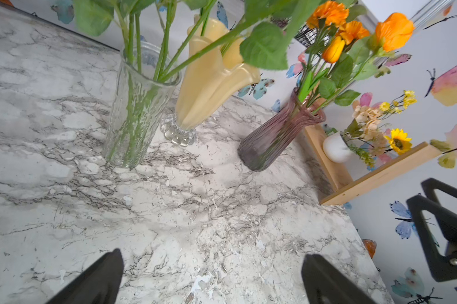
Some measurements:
The broad green leaf near (267,57) lies to the gripper's right.
The camera sees the broad green leaf near (267,57) at a depth of 16.0 cm.
Straight-line range from the fingertips to the yellow vase near (217,74): 26.0 cm.
The gripper-frame vertical offset from the gripper line to the broad green leaf near (267,57) comes out to 8.1 cm up.
